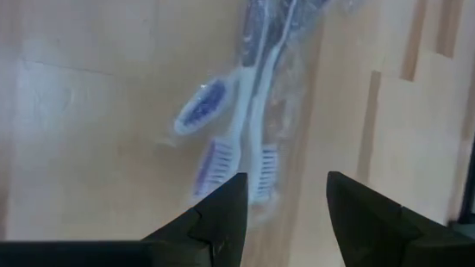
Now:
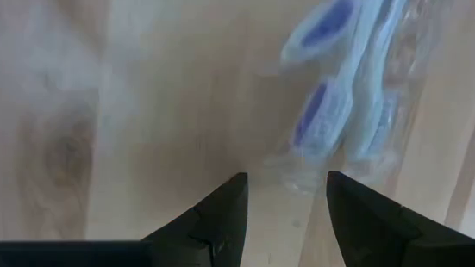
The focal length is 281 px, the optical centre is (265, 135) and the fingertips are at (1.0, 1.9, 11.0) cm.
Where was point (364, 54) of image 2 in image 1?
[246, 116]
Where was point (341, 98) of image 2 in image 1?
[231, 152]
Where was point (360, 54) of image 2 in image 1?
[243, 117]
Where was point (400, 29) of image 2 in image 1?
[273, 94]
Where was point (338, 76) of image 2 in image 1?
[226, 135]
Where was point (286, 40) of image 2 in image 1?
[175, 118]
